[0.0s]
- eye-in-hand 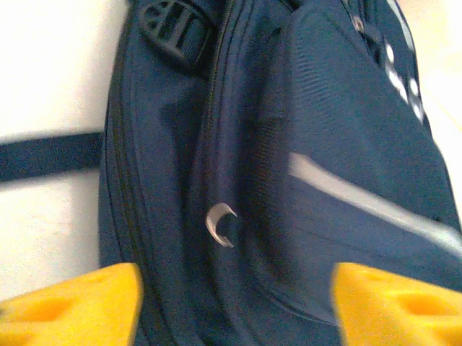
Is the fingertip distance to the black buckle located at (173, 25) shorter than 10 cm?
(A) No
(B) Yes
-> A
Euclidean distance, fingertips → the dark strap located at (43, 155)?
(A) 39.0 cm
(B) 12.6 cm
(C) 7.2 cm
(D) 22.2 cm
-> B
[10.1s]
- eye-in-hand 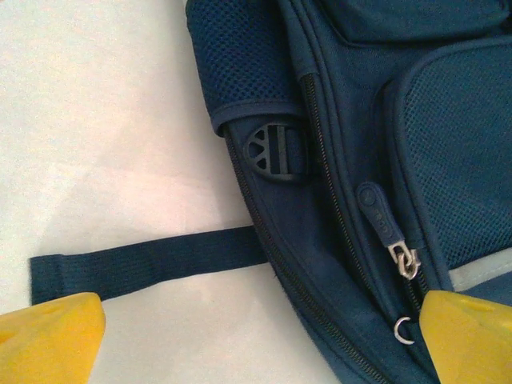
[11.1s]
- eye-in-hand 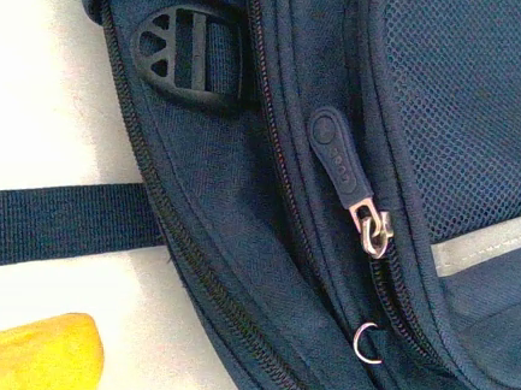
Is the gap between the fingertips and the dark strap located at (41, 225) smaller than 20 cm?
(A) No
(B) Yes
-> B
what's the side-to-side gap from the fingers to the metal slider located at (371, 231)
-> 1.0 cm to the right
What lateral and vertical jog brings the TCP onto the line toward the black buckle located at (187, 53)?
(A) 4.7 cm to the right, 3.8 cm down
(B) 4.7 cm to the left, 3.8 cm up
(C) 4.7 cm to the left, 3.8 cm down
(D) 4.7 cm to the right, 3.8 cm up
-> B
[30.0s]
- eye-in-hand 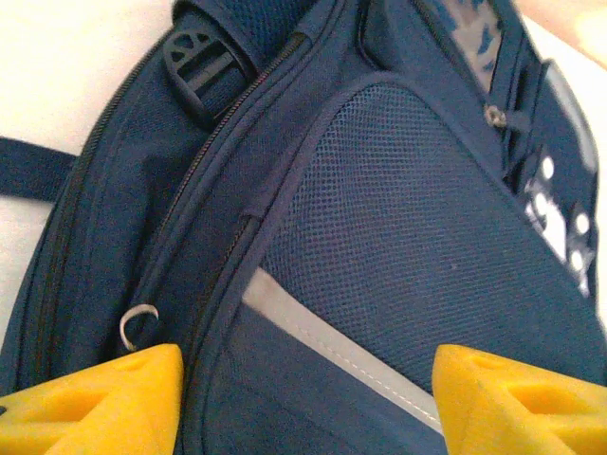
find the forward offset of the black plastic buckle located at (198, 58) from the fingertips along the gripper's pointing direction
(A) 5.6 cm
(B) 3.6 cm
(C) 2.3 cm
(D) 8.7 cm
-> D
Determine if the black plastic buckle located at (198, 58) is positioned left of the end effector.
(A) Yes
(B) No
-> A
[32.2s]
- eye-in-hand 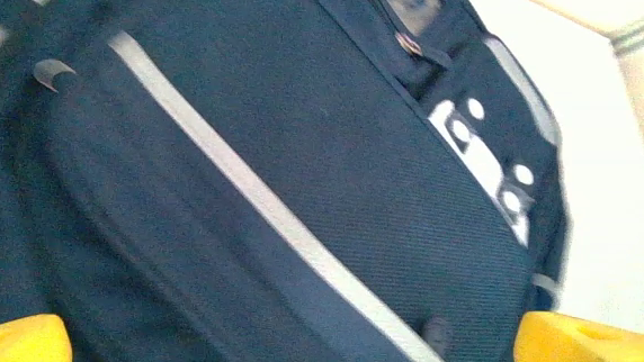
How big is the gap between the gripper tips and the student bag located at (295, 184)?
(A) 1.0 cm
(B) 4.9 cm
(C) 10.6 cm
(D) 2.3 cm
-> C
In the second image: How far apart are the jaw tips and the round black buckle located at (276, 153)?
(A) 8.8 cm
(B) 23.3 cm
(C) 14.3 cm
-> A
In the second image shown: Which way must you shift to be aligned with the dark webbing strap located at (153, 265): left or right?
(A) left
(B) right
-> A
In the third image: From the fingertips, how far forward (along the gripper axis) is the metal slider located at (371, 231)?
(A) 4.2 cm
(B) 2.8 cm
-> A
